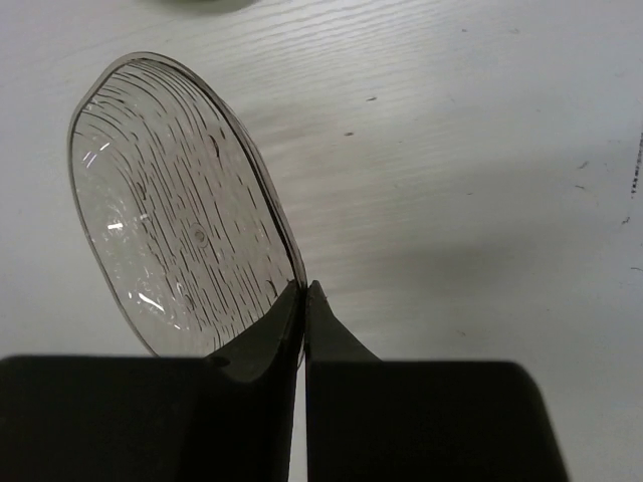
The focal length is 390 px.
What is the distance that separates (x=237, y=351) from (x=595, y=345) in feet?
0.748

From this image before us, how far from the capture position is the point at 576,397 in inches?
9.37

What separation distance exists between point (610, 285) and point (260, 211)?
19.2 cm

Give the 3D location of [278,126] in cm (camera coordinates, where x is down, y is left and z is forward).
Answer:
(-7.0, 2.5, 22.7)

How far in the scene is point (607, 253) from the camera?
0.673 ft

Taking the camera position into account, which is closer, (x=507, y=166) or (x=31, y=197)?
(x=507, y=166)

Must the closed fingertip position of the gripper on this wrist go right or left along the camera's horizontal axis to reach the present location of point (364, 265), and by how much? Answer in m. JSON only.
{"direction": "right", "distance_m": 0.032}

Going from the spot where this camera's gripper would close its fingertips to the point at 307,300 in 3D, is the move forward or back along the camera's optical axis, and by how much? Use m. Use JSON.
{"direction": "back", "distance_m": 0.028}

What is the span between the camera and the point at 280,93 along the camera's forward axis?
220 millimetres

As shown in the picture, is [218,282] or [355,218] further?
[355,218]

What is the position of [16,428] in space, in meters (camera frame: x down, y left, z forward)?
(0.014, 0.024, 0.030)

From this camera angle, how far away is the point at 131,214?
183 mm

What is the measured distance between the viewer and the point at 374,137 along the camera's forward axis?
0.707ft

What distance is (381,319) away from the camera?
0.254 metres

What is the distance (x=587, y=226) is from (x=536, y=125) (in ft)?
0.198

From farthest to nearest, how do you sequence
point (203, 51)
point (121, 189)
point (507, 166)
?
1. point (203, 51)
2. point (507, 166)
3. point (121, 189)

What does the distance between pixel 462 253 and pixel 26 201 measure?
319mm

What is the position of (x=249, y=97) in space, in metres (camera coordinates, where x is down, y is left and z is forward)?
(-0.086, 0.042, 0.226)

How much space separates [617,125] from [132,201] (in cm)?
23.0

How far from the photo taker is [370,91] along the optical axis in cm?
20.8

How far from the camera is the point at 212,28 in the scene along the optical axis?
217mm

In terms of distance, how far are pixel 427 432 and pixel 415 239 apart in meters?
0.206

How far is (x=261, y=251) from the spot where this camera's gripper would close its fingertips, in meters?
0.027

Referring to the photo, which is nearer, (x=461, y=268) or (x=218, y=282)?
(x=218, y=282)

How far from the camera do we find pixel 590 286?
0.213m

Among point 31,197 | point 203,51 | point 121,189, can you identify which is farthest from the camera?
point 31,197

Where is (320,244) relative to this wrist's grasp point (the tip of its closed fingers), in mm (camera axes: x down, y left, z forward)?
(-18, -6, 97)
